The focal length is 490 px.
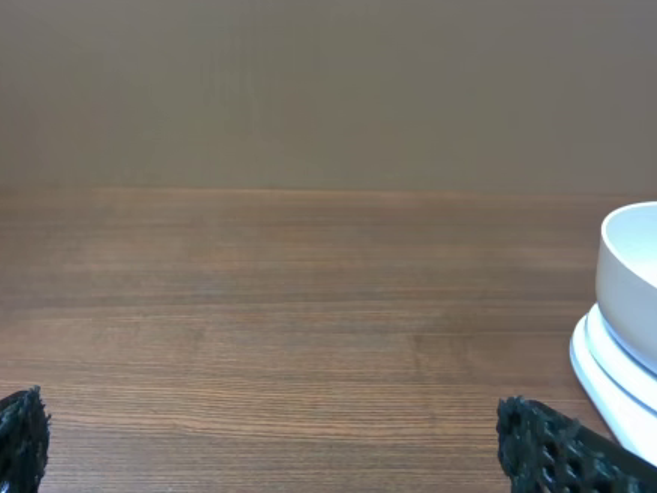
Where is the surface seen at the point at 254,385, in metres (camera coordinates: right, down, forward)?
(-0.050, 0.094, 0.326)

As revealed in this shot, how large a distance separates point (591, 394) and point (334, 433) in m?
0.167

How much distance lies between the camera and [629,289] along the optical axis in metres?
0.285

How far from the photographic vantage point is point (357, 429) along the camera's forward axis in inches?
11.88

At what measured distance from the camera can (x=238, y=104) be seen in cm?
56.3

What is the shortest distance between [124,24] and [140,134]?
12.3 cm

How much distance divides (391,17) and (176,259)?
0.340m

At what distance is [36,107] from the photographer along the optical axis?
54.9 centimetres

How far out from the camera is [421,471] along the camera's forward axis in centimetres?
28.0

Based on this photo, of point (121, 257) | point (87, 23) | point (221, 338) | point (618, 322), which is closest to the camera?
point (618, 322)

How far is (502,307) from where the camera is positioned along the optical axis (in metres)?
0.422

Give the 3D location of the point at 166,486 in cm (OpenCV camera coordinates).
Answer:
(-8.9, 13.1, 25.8)

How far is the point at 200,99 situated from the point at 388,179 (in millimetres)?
249

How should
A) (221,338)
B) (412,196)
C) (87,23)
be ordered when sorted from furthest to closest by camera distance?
(412,196) > (87,23) > (221,338)

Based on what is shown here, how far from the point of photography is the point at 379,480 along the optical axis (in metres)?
0.273

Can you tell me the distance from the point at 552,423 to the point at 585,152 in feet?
2.019

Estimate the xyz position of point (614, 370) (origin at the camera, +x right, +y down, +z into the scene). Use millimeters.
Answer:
(174, 76, 313)

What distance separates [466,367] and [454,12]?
14.83 inches

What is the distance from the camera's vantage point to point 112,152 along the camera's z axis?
58.3cm

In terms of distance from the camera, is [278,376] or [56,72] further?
[56,72]

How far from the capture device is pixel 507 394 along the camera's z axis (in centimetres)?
33.7

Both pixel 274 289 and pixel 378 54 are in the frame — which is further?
pixel 378 54

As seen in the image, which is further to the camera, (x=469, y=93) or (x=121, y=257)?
(x=469, y=93)
